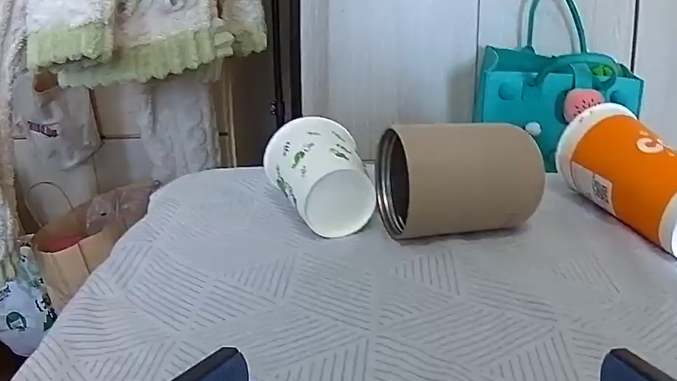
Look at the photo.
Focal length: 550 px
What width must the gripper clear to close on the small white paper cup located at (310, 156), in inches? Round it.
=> Approximately 2 in
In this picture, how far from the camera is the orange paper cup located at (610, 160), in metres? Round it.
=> Approximately 0.40 m
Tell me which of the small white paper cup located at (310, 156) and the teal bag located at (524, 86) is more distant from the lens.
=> The teal bag
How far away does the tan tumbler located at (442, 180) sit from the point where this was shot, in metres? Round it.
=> Approximately 0.35 m
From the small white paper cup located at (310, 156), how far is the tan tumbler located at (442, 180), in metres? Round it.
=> Approximately 0.09 m
